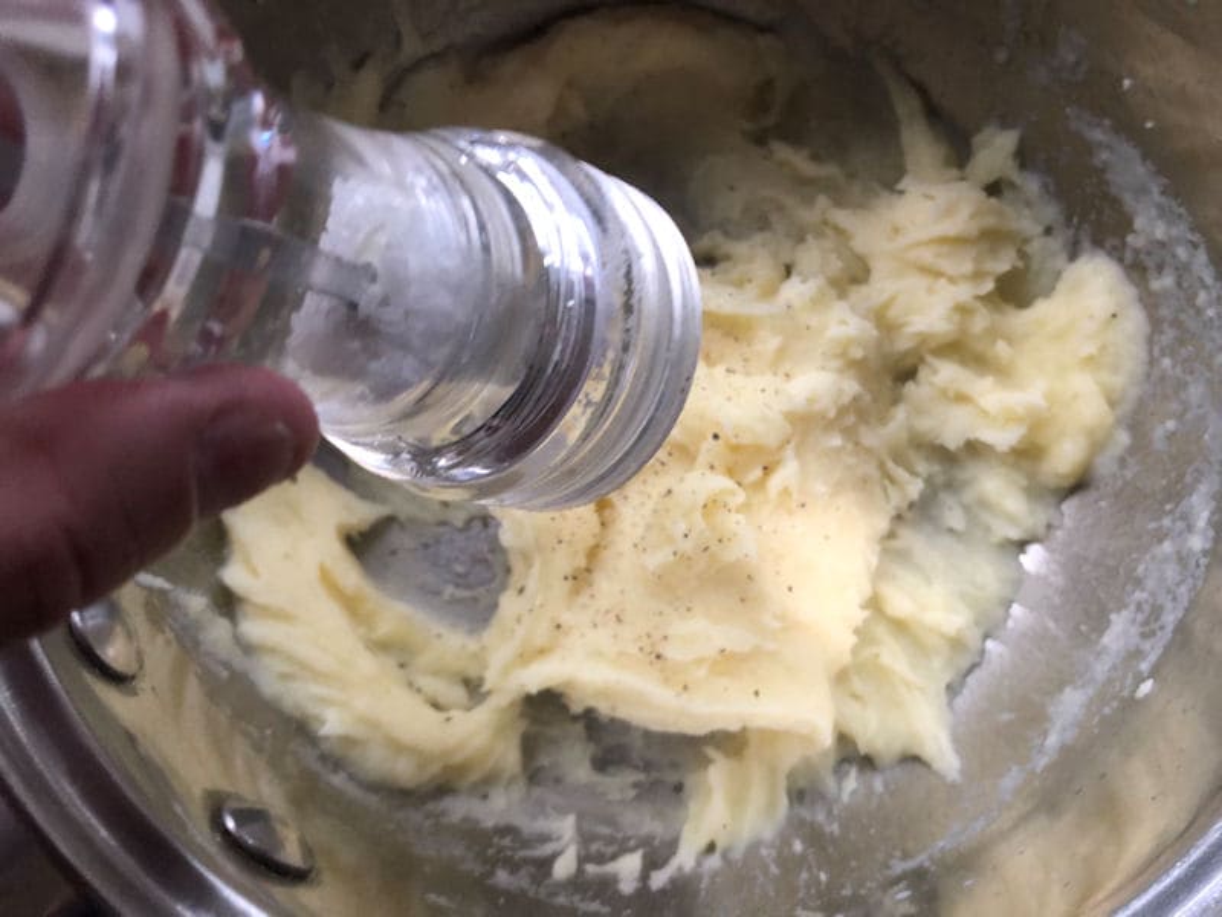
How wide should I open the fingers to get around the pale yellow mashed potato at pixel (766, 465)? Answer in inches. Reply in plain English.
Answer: Roughly 6.3 inches.
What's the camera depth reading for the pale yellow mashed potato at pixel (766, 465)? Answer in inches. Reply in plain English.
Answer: Close to 12.0 inches.
